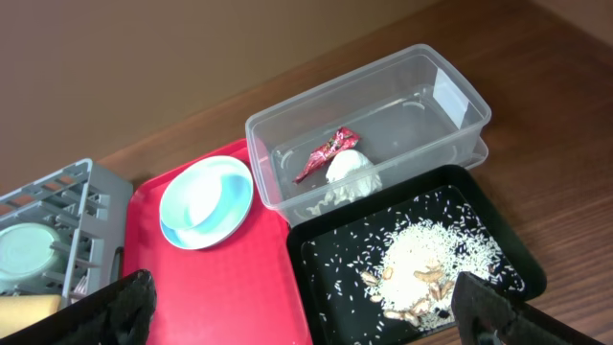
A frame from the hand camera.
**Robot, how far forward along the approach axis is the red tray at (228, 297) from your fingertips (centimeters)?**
26.8 cm.

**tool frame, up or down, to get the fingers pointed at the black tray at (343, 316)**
Down.

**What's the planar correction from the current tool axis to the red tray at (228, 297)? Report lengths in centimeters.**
11.3 cm to the left / 28.9 cm down.

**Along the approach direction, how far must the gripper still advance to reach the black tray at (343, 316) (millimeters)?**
215 mm.

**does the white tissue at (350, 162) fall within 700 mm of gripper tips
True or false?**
True.

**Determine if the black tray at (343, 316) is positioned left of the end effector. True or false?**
False.

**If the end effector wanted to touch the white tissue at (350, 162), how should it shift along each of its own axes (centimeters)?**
6.8 cm to the right / 11.3 cm down / 36.5 cm forward.

